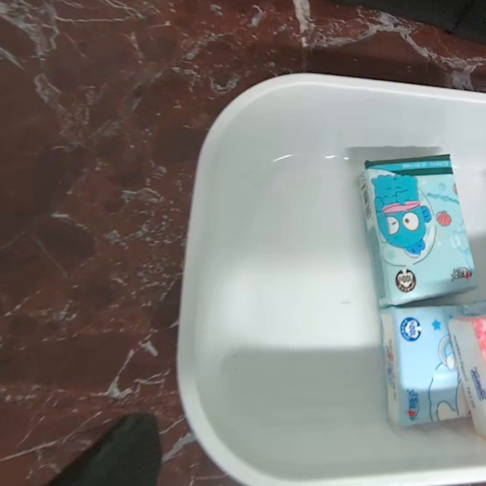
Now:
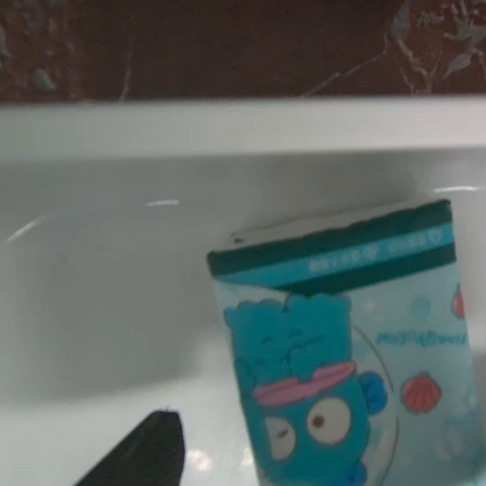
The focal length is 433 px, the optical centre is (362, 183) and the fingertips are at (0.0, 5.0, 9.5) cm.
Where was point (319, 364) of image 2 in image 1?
[407, 199]
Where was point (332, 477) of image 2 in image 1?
[412, 244]
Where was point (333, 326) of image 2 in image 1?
[411, 186]
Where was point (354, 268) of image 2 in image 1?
[418, 168]
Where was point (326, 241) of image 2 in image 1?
[407, 159]
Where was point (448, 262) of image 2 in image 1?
[451, 173]
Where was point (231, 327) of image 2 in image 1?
[374, 184]
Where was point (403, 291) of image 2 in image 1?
[435, 180]
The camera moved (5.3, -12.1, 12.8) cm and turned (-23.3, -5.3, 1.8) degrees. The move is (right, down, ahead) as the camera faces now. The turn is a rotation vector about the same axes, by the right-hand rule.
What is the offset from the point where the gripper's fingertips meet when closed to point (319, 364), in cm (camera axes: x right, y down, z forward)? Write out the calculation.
Match in image 1: (407, 199)
Lens distortion: small
Without the rotation = (407, 199) rotated by (23.3, 5.3, -1.8) degrees = (451, 12)
Shift in y = 12 − 364 = -352 px
Pixels from centre = 12 − 183 = -171 px
Depth = (focal length × move down − pixels from centre × move ahead) / shift = (433 × (-12.1) − (-171) × 12.8) / (-352) = (-5239.3 − (-2188.8)) / (-352) = -3050.5 / (-352) = 8.7 cm
Right of the camera ≈ -0.9 cm
Down from the camera ≈ 3.4 cm
Offset = (right, down, depth) − fingertips = (-0.9, 3.4, 8.7) − (0.0, 5.0, 9.5) = (-0.9, -1.6, -0.8) cm
Would closing now pinch that exact spot? no
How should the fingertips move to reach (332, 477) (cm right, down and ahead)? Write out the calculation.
Match in image 1: (412, 244)
Lens distortion: small
Without the rotation = (412, 244) rotated by (23.3, 5.3, -1.8) degrees = (455, 62)
Shift in y = 62 − 477 = -415 px
Pixels from centre = 62 − 183 = -121 px
Depth = (focal length × move down − pixels from centre × move ahead) / shift = (433 × (-12.1) − (-121) × 12.8) / (-415) = (-5239.3 − (-1548.8)) / (-415) = -3690.5 / (-415) = 8.9 cm
Right of the camera ≈ -0.6 cm
Down from the camera ≈ 5.7 cm
Offset = (right, down, depth) − fingertips = (-0.6, 5.7, 8.9) − (0.0, 5.0, 9.5) = (-0.6, 0.7, -0.6) cm
Would closing now pinch that exact spot? yes
